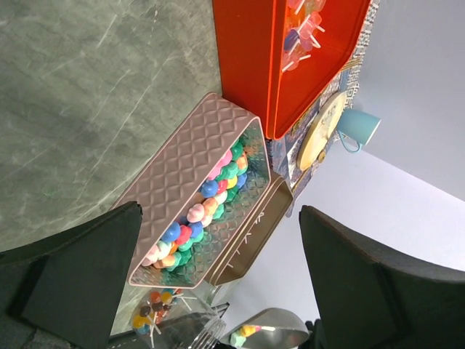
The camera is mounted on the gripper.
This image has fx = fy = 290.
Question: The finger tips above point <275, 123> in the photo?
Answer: no

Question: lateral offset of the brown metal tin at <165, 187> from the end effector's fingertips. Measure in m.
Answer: 0.047 m to the left

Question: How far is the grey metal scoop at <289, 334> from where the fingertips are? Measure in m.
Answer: ~0.381 m

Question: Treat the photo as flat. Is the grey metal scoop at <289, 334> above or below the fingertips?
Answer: below

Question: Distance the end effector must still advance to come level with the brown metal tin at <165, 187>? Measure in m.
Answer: ~0.054 m

